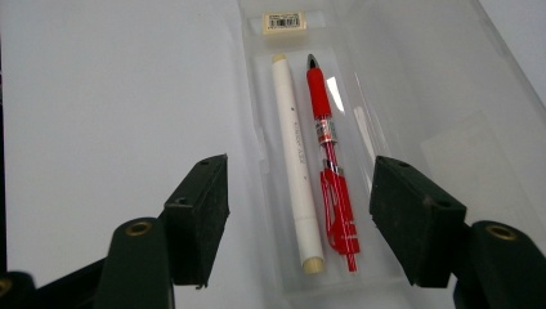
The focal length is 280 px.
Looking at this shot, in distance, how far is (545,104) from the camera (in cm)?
19.2

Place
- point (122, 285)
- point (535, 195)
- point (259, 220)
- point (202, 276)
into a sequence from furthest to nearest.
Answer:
point (259, 220), point (535, 195), point (202, 276), point (122, 285)

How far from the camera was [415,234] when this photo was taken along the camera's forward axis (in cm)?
7.5

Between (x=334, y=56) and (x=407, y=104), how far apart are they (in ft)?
0.215

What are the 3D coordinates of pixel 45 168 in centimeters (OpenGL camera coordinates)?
(-15.2, -0.9, -18.6)

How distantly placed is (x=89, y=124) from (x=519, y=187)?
24.4cm

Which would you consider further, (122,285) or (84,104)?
(84,104)

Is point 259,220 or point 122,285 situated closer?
point 122,285

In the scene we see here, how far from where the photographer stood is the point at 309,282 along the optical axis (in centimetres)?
15.4

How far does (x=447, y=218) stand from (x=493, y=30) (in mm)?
231

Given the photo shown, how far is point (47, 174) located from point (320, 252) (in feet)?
0.600

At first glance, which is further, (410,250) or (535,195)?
(535,195)

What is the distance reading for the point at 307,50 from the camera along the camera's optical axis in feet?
0.714

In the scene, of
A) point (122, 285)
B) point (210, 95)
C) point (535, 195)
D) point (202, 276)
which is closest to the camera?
point (122, 285)

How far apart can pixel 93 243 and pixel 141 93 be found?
4.23 inches

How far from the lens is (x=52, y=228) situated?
0.170 meters

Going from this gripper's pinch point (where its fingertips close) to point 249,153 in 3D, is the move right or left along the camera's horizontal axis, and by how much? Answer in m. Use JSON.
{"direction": "left", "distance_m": 0.024}

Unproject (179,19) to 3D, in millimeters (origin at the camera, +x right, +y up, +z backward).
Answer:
(-78, 113, -234)

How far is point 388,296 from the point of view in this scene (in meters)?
0.150

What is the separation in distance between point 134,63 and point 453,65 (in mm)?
244

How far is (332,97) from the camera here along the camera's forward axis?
0.658ft

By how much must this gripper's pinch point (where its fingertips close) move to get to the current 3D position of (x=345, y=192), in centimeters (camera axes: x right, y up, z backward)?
(3.4, -1.6, -5.0)

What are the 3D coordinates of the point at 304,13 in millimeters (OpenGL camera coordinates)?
(25, 109, -215)

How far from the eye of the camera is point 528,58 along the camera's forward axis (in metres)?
0.208

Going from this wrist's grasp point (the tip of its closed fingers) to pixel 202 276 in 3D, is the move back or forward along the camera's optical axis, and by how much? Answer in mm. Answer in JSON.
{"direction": "back", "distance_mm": 40}

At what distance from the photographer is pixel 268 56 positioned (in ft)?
0.712

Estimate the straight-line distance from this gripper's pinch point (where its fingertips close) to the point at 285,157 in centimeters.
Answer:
6.4
